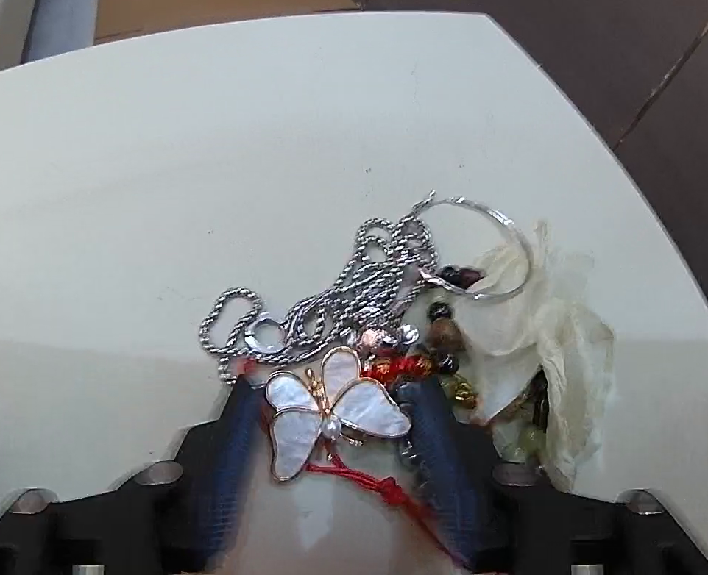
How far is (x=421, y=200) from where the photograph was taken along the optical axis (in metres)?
0.17

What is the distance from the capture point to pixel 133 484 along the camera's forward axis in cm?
7.1

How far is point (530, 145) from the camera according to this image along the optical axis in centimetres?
20.4

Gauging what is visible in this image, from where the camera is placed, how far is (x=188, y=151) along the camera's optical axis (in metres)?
0.16

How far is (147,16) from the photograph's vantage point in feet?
2.85

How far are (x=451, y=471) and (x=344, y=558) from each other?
2.14 inches

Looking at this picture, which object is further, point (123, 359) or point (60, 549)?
point (123, 359)

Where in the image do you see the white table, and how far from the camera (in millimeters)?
(51, 215), 134 millimeters

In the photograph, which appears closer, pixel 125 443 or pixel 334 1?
pixel 125 443

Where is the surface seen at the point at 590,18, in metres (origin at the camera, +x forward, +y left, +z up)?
(0.493, -0.340, 0.375)

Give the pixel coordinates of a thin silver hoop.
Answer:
(486,252)

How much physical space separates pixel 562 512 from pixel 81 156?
0.611 feet

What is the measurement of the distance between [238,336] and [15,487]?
85 mm

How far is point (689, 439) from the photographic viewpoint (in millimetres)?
147

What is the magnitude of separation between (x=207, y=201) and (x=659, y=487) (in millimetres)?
204

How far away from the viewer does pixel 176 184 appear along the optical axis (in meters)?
0.15

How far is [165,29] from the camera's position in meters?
0.85

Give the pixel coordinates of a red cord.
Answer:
[390, 494]

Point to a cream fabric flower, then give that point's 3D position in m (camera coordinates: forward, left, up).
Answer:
[553, 340], at (0.121, -0.057, -0.016)

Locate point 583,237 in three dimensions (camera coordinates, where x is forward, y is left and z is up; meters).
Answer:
(0.183, -0.103, 0.022)

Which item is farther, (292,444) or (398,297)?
(398,297)

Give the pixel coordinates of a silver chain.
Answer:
(331, 304)

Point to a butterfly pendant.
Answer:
(335,416)
